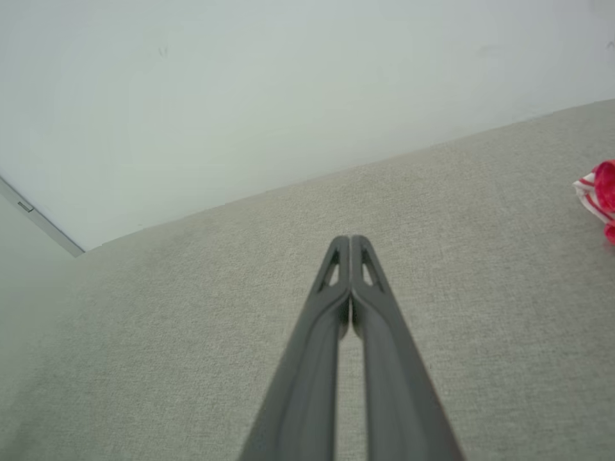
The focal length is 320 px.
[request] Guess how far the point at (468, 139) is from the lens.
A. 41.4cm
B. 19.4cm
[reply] A
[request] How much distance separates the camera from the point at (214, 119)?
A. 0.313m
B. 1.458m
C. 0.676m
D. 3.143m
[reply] C
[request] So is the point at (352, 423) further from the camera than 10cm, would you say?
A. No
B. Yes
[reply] B
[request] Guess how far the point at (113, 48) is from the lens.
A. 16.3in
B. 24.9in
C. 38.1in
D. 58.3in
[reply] B
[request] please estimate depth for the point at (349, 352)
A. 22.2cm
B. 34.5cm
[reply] A
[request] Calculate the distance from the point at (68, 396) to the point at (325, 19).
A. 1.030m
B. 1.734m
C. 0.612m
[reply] C
